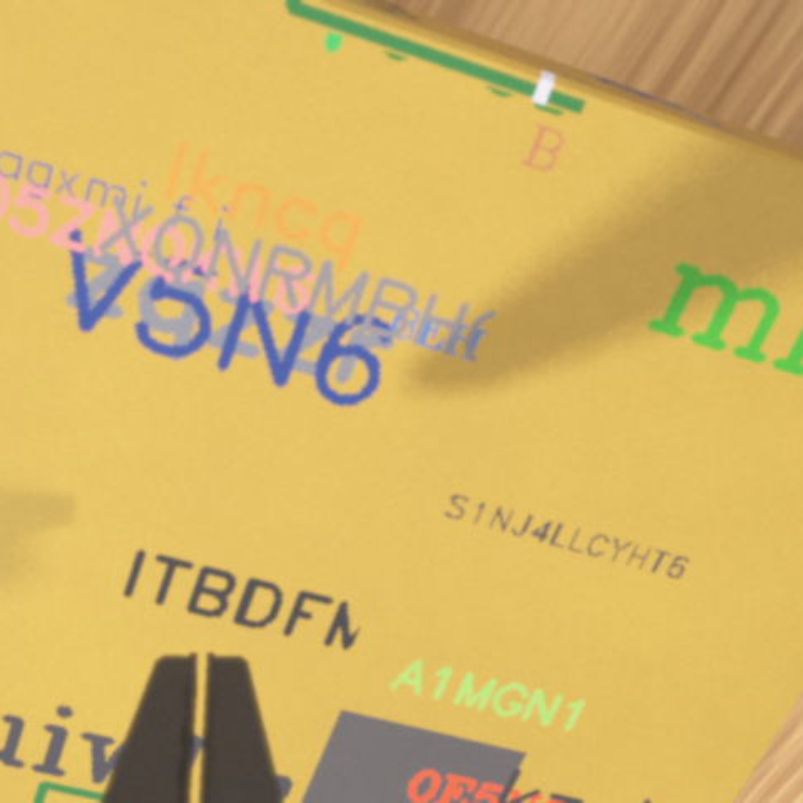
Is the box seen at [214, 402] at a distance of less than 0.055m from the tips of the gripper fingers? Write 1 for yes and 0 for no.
1

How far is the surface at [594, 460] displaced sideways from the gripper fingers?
right by 5.0cm

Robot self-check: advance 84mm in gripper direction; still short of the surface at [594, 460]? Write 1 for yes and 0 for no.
0

